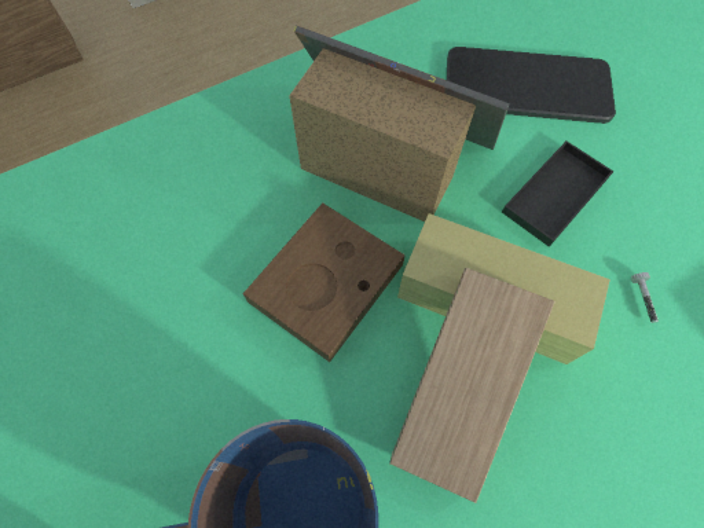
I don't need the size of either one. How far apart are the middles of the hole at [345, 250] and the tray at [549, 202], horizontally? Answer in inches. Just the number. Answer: 6.9
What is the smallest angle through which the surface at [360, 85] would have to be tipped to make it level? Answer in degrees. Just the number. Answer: 0
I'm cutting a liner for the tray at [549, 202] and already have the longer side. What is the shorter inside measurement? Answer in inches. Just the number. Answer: 1.6
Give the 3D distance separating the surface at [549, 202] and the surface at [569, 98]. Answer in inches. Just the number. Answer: 4.1
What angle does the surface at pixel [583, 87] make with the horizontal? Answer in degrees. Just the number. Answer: 0
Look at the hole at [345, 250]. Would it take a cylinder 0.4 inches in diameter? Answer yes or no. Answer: yes
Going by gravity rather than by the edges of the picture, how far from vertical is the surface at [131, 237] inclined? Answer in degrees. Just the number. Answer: 90
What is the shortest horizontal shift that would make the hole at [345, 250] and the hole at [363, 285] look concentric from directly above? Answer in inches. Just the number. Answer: 1.2
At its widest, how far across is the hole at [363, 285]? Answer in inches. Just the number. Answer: 0.3
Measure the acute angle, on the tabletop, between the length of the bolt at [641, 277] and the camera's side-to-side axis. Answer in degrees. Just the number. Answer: 86
